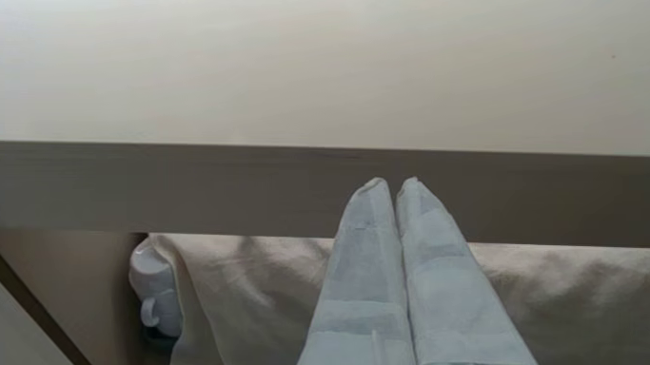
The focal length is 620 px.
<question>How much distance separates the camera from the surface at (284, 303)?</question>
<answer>about 0.728 meters</answer>
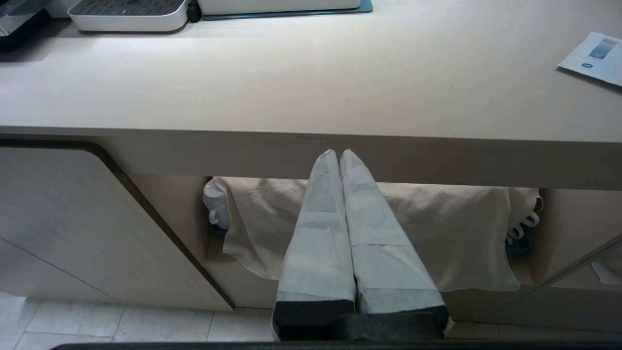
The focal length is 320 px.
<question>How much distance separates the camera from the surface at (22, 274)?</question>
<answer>about 0.931 meters</answer>
